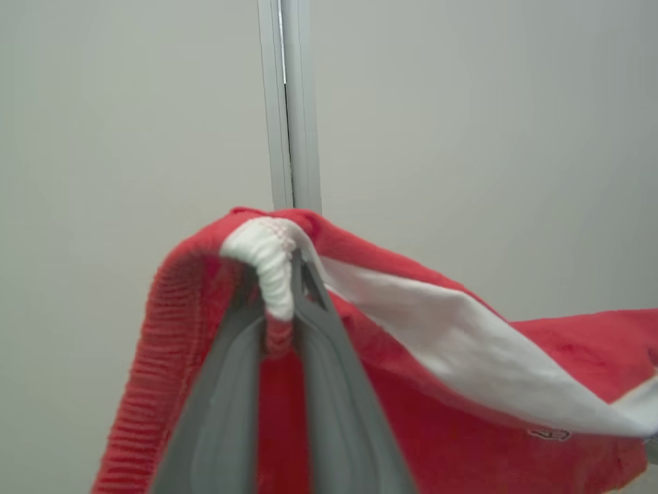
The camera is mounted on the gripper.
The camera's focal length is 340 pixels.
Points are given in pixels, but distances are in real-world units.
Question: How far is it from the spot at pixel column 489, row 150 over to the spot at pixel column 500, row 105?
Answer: 0.07 m

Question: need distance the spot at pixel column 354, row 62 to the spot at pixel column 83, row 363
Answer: 0.56 m

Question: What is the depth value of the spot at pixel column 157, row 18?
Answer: 0.39 m

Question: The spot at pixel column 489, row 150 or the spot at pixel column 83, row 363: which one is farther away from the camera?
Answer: The spot at pixel column 489, row 150

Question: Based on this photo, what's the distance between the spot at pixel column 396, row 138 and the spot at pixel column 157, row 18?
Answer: 0.37 m

